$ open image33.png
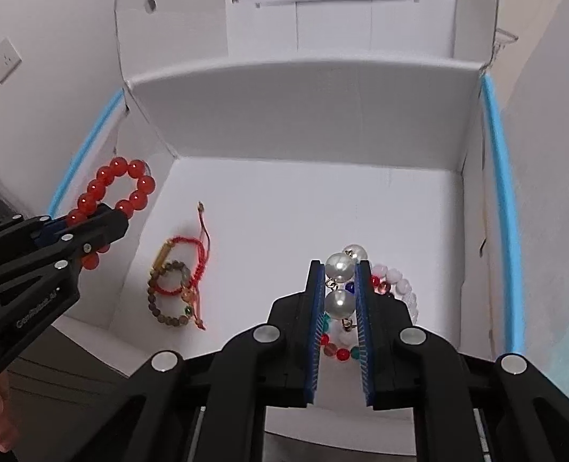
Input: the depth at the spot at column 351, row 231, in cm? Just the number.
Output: 28.1
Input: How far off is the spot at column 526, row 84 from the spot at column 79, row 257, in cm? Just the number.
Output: 48.3
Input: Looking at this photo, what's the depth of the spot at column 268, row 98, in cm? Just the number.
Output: 26.6
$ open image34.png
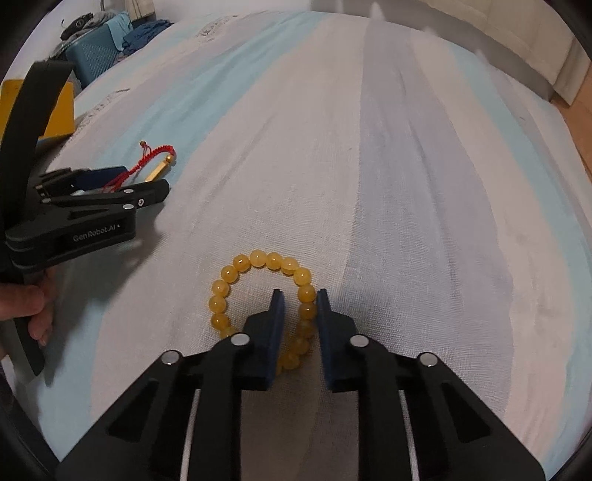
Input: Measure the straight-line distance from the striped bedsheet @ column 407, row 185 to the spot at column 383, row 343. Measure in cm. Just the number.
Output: 12.3
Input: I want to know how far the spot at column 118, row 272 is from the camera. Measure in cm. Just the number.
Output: 12.3
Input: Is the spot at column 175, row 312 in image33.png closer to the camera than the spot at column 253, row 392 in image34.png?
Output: No
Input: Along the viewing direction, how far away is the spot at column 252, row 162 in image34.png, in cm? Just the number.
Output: 17.2
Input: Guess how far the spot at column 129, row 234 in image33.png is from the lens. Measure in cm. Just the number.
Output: 33.5
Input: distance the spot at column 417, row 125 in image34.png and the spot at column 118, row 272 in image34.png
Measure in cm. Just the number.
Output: 32.7
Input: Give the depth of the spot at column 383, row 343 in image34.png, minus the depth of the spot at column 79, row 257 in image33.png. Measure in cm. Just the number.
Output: -4.2
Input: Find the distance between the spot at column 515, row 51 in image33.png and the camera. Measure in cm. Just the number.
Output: 33.5
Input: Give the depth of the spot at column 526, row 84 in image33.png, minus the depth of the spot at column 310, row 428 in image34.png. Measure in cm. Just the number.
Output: 21.1
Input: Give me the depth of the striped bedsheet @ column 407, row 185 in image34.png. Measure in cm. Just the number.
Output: 16.9
